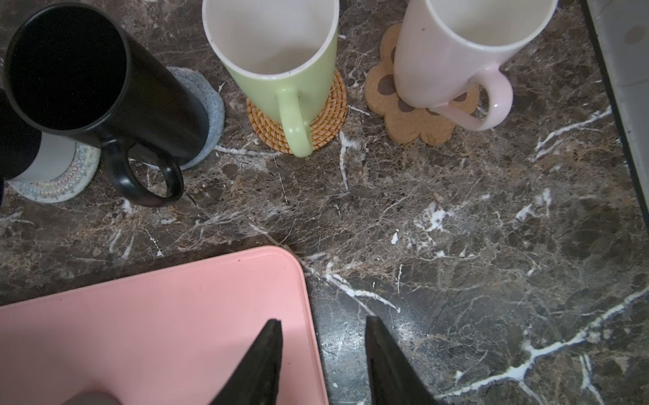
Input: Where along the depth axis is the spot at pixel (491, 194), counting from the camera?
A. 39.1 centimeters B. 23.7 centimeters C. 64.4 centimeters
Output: B. 23.7 centimeters
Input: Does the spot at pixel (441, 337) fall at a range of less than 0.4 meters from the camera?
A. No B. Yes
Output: B. Yes
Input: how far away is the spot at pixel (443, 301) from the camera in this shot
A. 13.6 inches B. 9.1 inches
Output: B. 9.1 inches
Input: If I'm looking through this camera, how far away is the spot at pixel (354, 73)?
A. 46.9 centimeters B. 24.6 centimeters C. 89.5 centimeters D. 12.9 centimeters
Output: B. 24.6 centimeters
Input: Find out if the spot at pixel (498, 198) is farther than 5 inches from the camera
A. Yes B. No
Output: A. Yes
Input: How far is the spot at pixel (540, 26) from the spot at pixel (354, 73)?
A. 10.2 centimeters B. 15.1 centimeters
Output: B. 15.1 centimeters
